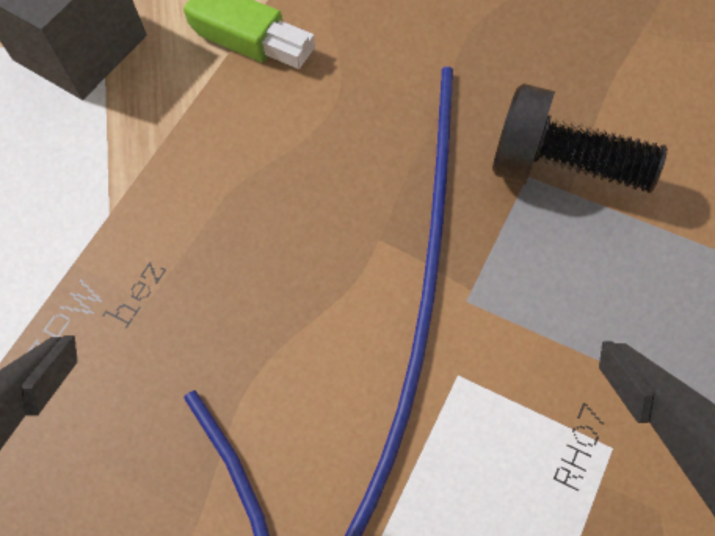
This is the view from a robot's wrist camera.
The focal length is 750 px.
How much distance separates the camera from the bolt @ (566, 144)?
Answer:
23.3 cm.
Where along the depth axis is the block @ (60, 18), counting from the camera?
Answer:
24.6 cm.
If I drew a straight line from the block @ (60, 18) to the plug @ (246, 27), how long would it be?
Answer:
6.3 cm.
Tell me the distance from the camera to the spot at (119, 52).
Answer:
27.9 cm.
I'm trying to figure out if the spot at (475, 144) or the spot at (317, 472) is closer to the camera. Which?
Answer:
The spot at (317, 472).
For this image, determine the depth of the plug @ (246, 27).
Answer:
26.8 cm.
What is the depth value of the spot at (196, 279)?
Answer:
23.9 cm.
